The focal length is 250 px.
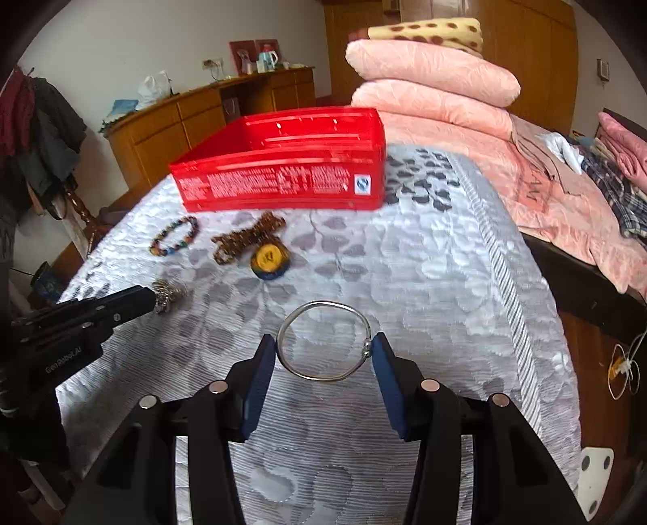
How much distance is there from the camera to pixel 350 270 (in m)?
0.194

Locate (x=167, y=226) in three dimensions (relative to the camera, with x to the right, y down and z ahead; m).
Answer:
(-0.198, -0.062, 0.268)

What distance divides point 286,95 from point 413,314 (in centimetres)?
262.8

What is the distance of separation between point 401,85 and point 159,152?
143.7 cm

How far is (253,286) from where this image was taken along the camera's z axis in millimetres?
190

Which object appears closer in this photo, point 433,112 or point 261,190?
point 261,190

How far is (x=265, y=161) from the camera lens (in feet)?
0.719

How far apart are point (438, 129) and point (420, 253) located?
0.726 meters

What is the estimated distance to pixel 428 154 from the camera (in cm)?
35.2

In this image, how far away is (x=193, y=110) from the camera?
1.260 m

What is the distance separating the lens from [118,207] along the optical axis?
1.367 metres

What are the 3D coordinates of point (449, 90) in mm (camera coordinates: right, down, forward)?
(447, -655, 612)

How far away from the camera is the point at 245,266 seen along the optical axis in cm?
20.7

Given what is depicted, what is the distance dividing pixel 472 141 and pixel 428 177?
54.8cm

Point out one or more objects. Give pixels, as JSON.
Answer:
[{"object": "thin silver bangle", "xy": [323, 341]}]

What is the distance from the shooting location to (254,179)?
0.774 ft

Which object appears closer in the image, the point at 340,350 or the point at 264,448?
the point at 264,448

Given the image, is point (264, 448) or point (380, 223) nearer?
point (264, 448)
